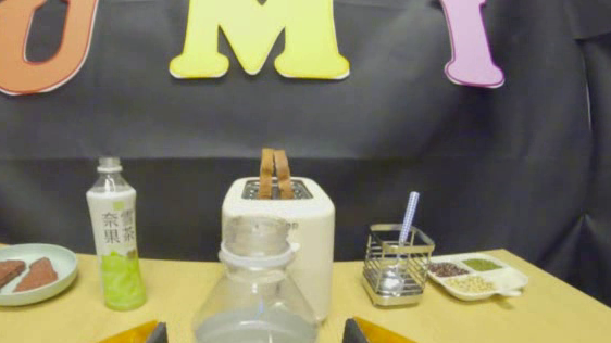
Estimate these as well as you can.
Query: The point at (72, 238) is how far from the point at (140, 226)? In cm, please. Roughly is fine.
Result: ~16 centimetres
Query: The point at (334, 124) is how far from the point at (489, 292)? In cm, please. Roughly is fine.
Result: ~43 centimetres
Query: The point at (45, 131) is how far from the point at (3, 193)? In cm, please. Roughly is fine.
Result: ~19 centimetres
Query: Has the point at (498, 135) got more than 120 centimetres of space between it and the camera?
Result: nope
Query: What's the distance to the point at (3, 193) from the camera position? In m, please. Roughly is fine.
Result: ~0.53 metres
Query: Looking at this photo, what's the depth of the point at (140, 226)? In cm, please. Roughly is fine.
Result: ~60 centimetres
